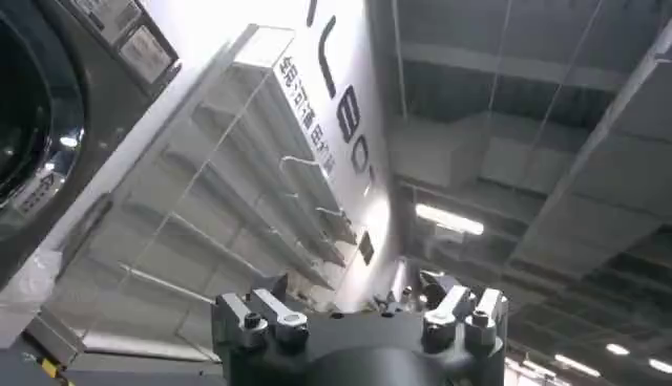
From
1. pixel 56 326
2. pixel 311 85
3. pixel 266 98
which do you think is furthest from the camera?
pixel 311 85

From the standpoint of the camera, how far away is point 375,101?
4162 mm

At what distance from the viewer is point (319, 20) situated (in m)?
2.682

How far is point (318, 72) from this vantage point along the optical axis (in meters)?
2.896

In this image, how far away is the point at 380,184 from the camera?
5315mm

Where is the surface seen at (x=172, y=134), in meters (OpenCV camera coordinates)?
(-0.860, -0.327, 1.765)

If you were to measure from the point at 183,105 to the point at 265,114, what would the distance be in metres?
0.497

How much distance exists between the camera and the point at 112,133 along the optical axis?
30.29 inches

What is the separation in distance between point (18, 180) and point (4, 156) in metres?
0.048

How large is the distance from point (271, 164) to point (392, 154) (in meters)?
3.162

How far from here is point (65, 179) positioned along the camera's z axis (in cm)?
68.9

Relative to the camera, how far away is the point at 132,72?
0.762 m

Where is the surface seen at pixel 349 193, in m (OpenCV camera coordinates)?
(0.132, -0.055, 4.320)

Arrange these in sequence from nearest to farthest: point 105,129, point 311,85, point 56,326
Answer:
point 105,129
point 56,326
point 311,85

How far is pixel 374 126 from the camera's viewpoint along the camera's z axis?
14.378 ft

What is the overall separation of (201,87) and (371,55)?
2.340m

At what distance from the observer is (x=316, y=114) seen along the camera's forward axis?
121.02 inches

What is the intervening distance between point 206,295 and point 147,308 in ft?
1.599

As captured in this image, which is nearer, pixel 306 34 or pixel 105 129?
pixel 105 129

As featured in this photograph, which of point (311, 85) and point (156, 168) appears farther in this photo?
point (311, 85)

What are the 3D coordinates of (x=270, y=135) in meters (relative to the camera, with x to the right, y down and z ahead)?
(-0.462, -0.420, 2.318)

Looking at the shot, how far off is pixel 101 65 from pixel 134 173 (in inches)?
43.52

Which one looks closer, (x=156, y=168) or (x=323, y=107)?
(x=156, y=168)
